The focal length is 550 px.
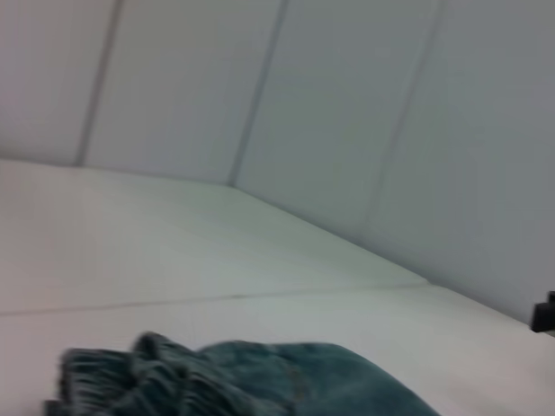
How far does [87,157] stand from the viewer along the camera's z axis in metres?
1.03

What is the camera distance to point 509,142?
36.61 inches

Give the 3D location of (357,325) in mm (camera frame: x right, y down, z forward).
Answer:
(93, 137, 638)

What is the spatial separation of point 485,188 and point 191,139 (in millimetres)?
606

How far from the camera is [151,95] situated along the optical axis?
1.07m

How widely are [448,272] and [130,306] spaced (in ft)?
2.14

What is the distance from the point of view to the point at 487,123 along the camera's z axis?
3.138 feet

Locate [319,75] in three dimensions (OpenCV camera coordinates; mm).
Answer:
(92, -289, 1198)

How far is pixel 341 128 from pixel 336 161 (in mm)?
71

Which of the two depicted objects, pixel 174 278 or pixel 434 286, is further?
pixel 434 286

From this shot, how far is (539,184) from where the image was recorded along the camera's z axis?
35.22 inches

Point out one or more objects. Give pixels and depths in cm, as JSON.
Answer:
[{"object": "shorts", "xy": [258, 385], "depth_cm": 38.6}]

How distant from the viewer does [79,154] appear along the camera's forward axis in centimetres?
101.7

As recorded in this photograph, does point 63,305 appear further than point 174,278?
No

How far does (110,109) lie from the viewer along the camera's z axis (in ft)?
3.36

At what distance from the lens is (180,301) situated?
55.4 cm

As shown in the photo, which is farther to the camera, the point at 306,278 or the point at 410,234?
the point at 410,234

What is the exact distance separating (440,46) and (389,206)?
0.31 m
